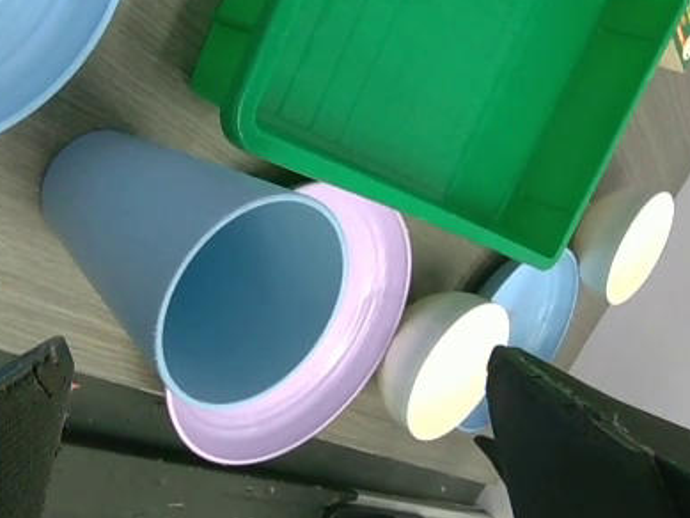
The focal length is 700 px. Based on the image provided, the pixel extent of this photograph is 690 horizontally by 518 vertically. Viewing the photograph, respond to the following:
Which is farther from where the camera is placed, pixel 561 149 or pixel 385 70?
pixel 561 149

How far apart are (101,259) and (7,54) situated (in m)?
0.090

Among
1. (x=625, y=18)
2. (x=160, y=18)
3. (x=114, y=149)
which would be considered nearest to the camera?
(x=114, y=149)

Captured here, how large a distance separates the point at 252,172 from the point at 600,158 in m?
0.308

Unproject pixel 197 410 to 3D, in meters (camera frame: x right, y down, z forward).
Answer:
(-0.092, 0.094, 0.427)

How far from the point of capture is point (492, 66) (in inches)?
20.05

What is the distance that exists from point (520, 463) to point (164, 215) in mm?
154

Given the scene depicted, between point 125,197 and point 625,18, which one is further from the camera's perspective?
point 625,18

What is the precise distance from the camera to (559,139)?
0.585 meters

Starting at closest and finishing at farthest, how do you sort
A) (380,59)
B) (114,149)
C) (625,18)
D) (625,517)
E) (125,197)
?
1. (625,517)
2. (125,197)
3. (114,149)
4. (380,59)
5. (625,18)

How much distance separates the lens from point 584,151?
57.3 cm

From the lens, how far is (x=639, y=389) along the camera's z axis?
2.921 feet

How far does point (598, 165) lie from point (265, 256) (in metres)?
0.365

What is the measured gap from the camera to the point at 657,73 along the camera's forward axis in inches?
28.19

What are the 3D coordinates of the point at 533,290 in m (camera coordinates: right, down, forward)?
(0.187, 0.031, 0.710)

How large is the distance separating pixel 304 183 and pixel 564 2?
0.883ft

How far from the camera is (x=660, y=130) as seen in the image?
0.786m

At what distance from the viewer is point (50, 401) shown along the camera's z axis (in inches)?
5.06

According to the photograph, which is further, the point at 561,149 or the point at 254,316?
the point at 561,149

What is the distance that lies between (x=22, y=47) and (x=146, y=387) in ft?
0.694

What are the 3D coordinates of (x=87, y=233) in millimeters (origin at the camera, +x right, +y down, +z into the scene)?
(-102, -10, 269)

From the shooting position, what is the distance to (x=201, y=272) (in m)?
0.315

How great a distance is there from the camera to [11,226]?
1.005ft
